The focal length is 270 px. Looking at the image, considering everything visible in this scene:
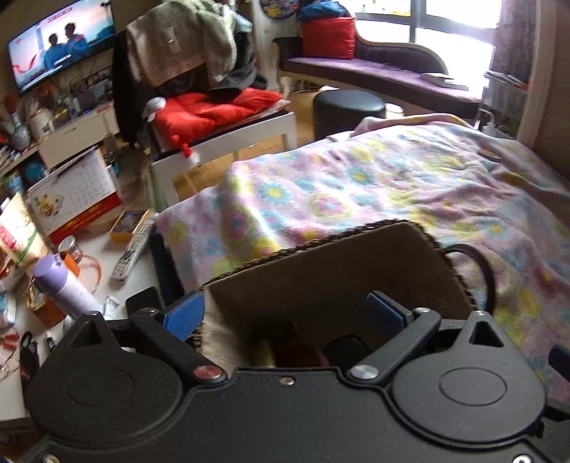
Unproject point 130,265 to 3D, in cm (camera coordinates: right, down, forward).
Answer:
(-32.6, 6.9, 48.0)

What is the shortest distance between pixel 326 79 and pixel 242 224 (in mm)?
1567

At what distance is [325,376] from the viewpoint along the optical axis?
0.060 meters

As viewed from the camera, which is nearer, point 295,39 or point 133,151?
point 133,151

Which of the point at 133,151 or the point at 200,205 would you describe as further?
the point at 133,151

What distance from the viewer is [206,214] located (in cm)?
46.9

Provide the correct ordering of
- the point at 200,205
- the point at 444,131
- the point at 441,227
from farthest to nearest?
the point at 444,131 > the point at 200,205 > the point at 441,227

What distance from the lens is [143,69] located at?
2.332ft

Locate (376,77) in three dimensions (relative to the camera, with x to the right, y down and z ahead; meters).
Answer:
(0.498, -0.876, 1.265)

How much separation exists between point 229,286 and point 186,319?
13.8 centimetres

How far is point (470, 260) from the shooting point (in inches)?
12.69

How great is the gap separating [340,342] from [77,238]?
73.7 centimetres

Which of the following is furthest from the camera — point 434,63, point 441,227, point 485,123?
point 434,63

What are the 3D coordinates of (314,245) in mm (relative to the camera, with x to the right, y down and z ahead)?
(25, 12, 250)

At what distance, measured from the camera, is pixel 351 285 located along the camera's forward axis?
0.906 ft

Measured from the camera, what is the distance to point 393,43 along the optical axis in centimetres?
146.3

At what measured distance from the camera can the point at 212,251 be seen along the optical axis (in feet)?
1.353

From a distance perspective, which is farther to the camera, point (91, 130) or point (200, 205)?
point (91, 130)

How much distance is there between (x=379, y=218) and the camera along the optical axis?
0.424m

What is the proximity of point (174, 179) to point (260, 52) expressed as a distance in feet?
5.851

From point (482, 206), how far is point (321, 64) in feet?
5.192

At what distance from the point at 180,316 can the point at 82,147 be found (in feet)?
8.256

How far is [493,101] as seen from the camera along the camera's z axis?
2.699 ft
